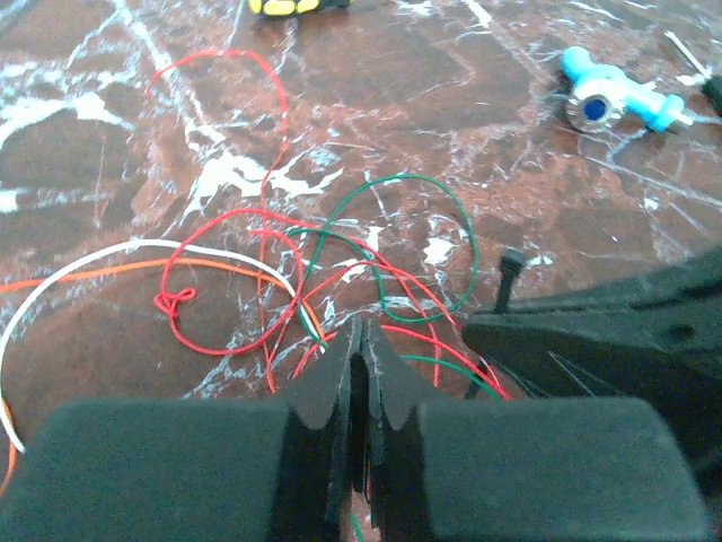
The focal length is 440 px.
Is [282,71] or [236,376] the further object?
[282,71]

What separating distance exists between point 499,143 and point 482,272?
11.0 centimetres

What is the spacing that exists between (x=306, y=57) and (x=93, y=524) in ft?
1.13

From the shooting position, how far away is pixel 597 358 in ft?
0.44

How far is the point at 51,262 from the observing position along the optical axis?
0.21 m

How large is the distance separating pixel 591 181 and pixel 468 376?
0.597 ft

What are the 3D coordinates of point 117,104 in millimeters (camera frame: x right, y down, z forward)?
(-152, -104, 271)

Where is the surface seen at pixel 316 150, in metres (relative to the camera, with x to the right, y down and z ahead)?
(-0.029, -0.077, 0.279)

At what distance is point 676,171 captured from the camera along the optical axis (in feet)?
1.08

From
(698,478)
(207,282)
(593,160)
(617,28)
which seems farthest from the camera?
(617,28)

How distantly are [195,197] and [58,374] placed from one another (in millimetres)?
111

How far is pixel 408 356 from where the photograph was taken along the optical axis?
8.70 inches

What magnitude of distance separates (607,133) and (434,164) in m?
0.15

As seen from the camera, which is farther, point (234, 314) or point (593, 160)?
point (593, 160)

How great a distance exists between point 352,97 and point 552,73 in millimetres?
179

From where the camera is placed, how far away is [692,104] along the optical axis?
377 mm

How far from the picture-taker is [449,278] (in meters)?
0.25

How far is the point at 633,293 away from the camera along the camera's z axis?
0.13m

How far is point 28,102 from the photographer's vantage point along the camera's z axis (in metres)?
0.26

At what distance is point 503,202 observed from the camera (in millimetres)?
285

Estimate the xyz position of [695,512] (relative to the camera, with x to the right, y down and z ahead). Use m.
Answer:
(0.021, 0.015, 0.028)

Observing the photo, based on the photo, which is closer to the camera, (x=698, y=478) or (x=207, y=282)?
(x=698, y=478)

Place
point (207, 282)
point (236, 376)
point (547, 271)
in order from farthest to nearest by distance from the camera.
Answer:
point (547, 271) > point (207, 282) > point (236, 376)
